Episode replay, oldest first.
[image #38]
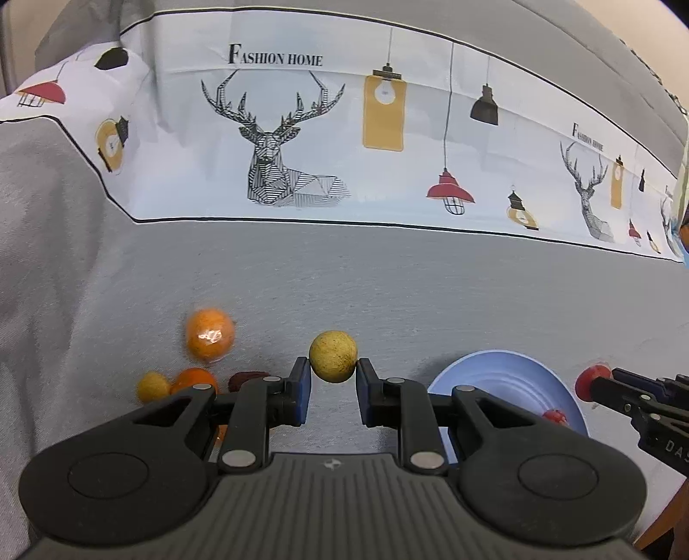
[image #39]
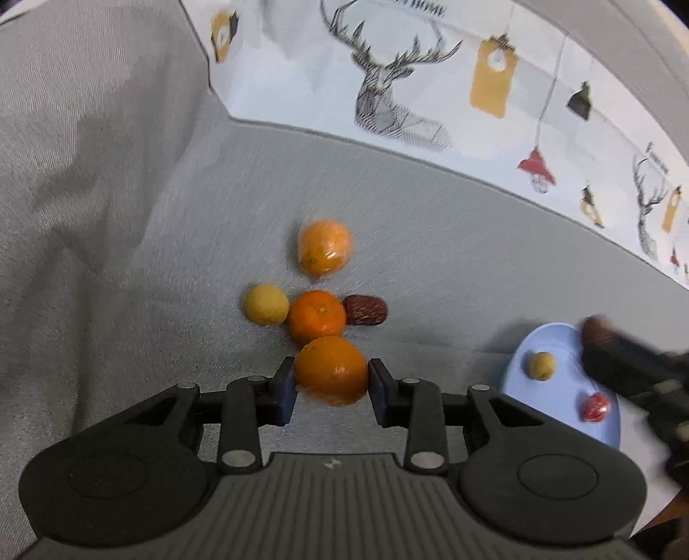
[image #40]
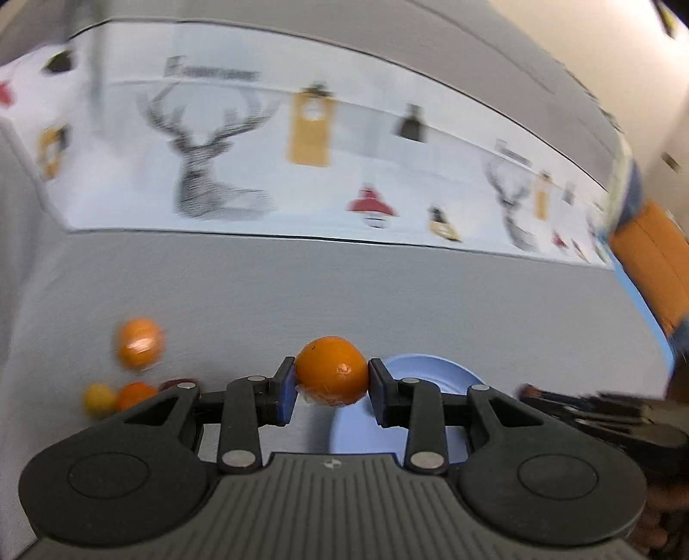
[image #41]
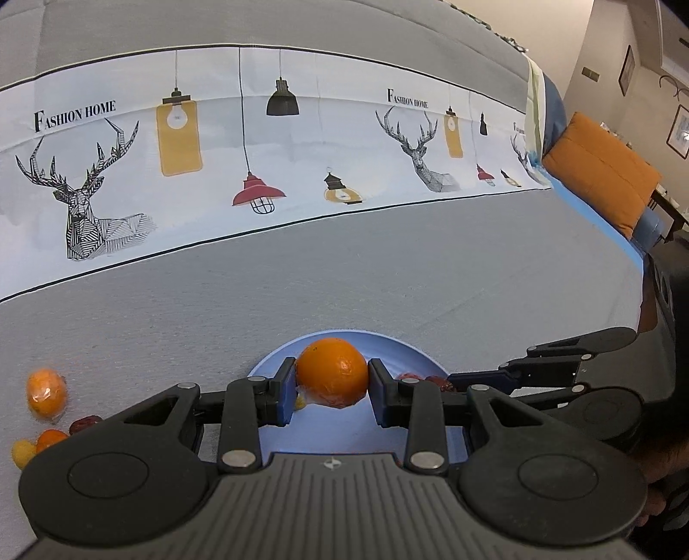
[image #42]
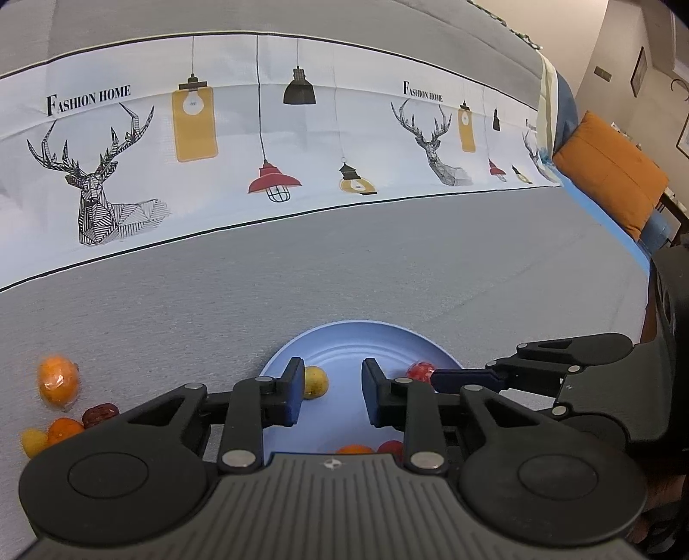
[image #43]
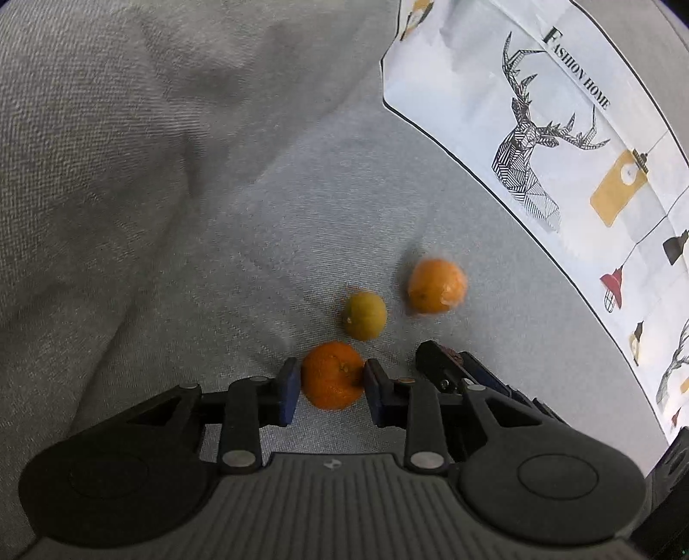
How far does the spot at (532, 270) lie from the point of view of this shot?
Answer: Approximately 286 mm.
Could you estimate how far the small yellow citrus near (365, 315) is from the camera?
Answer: 183 mm, roughly.
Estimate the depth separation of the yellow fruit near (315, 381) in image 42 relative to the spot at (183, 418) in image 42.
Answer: Depth difference is 165 mm.
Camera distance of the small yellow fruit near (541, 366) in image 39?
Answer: About 227 mm.
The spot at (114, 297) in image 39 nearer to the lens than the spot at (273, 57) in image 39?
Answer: yes
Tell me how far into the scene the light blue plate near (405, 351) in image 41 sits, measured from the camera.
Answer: That's 284 mm.
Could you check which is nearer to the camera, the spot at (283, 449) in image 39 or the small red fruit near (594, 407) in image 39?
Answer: Going with the spot at (283, 449) in image 39.
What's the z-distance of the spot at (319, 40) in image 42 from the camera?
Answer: Roughly 415 mm.
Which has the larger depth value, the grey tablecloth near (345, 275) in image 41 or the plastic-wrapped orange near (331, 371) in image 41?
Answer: The grey tablecloth, I'd say.
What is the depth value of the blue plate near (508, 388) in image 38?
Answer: The depth is 255 mm.
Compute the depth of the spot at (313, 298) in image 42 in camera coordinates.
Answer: 324 mm from the camera.
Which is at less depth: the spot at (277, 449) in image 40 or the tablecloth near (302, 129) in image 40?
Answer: The spot at (277, 449) in image 40, I think.
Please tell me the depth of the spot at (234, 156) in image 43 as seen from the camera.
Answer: Estimated at 159 mm.
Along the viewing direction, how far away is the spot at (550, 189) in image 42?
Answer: The depth is 854 mm.
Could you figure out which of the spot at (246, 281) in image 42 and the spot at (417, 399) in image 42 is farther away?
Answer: The spot at (246, 281) in image 42 is further away.
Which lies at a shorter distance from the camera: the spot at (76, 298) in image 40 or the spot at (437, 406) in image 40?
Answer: Looks like the spot at (437, 406) in image 40.
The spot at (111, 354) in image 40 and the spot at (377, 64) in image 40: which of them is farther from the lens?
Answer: The spot at (377, 64) in image 40 lies farther out.
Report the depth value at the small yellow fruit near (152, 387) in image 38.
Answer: Around 190 mm.
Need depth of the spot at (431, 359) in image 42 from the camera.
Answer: Roughly 282 mm from the viewpoint.
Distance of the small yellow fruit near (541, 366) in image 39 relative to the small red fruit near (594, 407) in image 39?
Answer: Approximately 95 mm.
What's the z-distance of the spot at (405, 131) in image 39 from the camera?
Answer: Close to 342 mm.
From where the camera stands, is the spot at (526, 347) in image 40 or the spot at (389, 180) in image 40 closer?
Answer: The spot at (526, 347) in image 40 is the nearer one.
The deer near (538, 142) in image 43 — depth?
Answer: Depth: 307 mm.
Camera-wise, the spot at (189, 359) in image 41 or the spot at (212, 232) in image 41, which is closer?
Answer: the spot at (189, 359) in image 41
